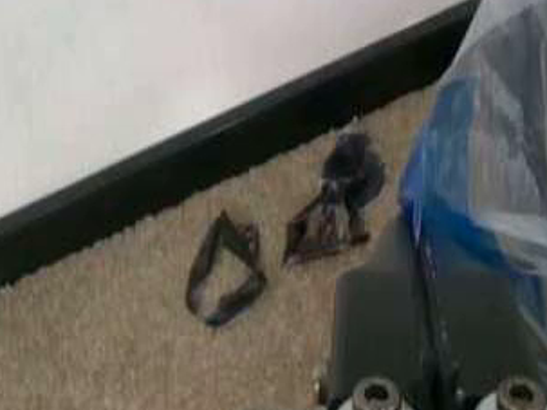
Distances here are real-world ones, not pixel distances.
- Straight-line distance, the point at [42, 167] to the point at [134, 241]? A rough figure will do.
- About 8cm.
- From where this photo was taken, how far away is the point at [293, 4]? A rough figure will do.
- About 42cm.
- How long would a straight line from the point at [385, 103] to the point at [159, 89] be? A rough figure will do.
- About 18cm.
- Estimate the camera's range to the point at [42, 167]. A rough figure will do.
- About 45cm.
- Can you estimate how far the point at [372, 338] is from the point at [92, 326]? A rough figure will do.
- About 40cm.
